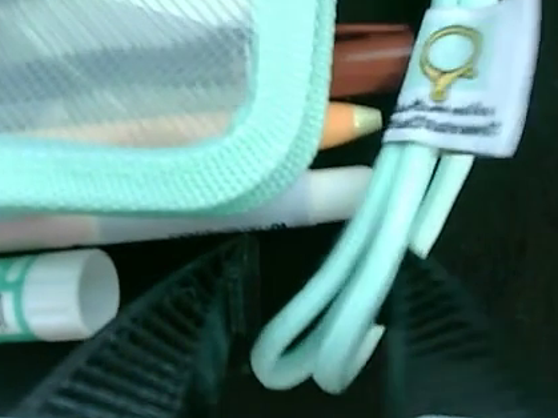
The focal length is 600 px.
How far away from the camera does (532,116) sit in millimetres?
134

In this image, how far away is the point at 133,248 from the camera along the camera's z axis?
15.0 centimetres

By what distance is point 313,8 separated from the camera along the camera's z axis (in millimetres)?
102

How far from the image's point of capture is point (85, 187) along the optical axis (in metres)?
0.10

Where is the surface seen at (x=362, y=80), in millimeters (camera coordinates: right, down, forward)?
(18, -27, 126)

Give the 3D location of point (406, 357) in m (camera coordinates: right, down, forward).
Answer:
(0.020, 0.023, 0.096)

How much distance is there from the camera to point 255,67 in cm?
10.3

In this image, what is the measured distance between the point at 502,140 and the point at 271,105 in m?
0.04

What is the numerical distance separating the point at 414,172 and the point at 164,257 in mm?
67

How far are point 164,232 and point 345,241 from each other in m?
0.04

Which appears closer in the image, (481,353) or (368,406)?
(481,353)

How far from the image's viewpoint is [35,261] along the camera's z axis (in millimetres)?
137

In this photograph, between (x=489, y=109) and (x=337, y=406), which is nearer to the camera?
(x=489, y=109)

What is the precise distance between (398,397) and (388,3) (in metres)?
0.09

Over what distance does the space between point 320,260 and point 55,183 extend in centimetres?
6.5

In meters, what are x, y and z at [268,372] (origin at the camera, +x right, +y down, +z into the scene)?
(-0.002, 0.034, 0.130)

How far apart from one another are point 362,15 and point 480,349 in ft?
0.27

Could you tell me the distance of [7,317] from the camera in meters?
0.13

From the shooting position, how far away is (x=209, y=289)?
11.8cm

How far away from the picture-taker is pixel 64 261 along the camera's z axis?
0.14m

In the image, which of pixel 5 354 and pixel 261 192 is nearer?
pixel 261 192
